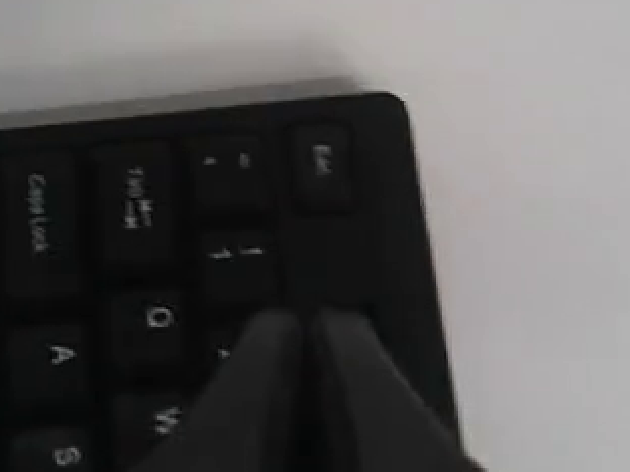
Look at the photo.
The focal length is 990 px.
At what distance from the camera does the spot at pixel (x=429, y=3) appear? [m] 0.229 meters
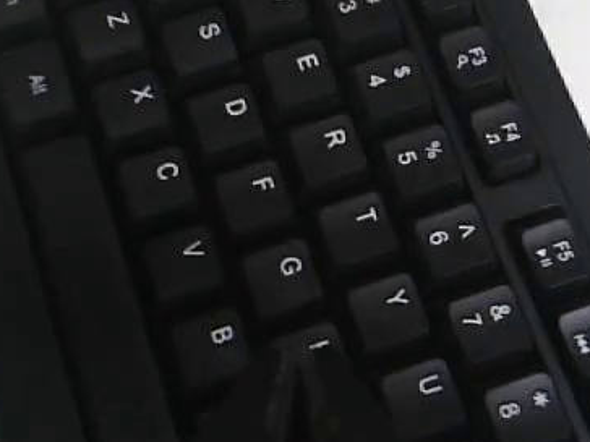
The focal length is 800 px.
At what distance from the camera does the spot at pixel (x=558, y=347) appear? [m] 0.166 meters
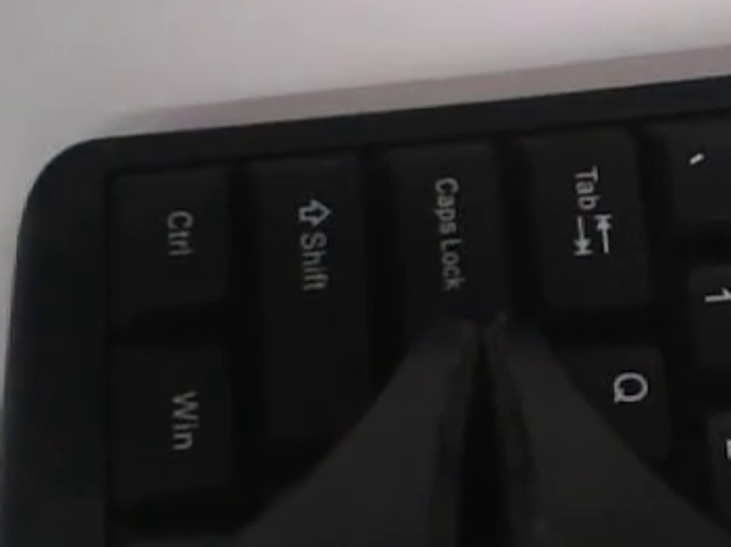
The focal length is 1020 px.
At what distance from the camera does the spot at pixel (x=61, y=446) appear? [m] 0.146 meters
